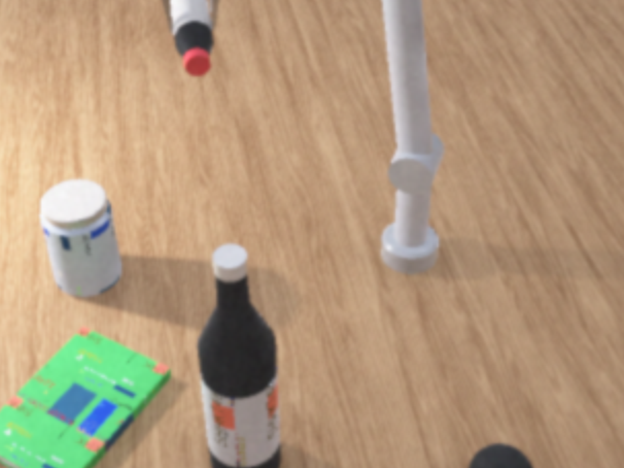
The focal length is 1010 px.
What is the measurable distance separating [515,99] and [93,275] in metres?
0.725

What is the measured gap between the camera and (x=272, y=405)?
100.1cm

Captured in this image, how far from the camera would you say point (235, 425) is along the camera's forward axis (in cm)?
99.3

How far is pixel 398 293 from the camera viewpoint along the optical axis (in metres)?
1.275

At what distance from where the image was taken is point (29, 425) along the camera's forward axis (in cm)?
110.6

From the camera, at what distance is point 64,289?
1.266 metres

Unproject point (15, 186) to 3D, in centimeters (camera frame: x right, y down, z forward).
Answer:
(-42.5, -6.8, 143.4)

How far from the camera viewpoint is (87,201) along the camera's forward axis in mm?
1210

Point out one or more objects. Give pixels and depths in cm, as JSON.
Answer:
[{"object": "jar", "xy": [81, 238], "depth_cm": 120.0}, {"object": "book", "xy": [73, 411], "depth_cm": 112.1}]

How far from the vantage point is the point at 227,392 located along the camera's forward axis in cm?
96.0

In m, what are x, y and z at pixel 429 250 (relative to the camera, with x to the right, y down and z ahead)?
(0.147, 0.020, 1.284)

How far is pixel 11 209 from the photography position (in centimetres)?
139.8
